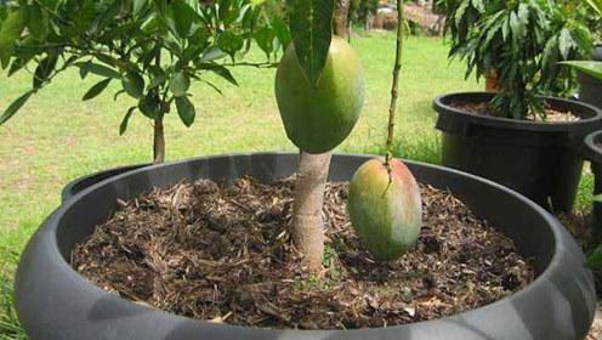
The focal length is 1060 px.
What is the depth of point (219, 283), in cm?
132.1
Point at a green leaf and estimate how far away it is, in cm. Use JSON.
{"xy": [97, 69], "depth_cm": 156.8}
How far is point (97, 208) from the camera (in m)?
1.447
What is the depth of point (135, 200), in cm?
152.8
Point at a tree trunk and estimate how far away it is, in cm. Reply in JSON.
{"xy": [310, 208], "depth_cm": 140.2}
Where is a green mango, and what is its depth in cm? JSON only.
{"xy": [322, 100], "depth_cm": 104.2}
